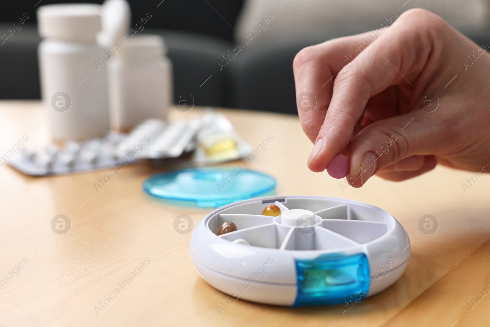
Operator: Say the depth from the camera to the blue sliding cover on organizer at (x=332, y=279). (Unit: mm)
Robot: 284 mm
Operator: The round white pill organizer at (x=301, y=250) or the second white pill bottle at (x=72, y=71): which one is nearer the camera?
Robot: the round white pill organizer
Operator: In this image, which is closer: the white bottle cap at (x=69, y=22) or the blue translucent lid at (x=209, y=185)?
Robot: the blue translucent lid
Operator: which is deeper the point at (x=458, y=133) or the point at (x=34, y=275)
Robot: the point at (x=458, y=133)
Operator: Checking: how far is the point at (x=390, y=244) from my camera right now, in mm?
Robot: 294 mm
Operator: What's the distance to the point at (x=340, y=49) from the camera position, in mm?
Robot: 371 mm
